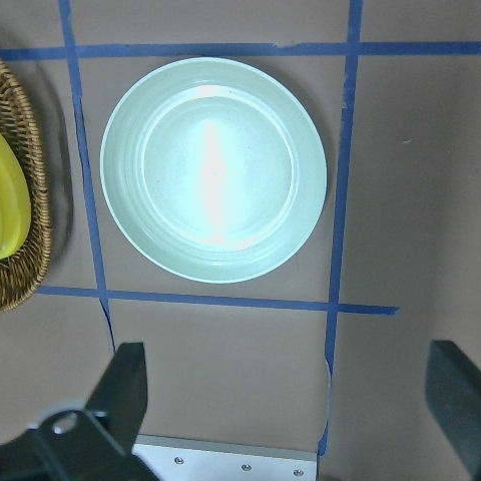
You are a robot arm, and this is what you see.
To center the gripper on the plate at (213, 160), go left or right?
left
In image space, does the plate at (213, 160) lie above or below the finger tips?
above
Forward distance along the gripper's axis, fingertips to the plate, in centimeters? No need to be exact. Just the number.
27
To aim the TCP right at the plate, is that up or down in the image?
up
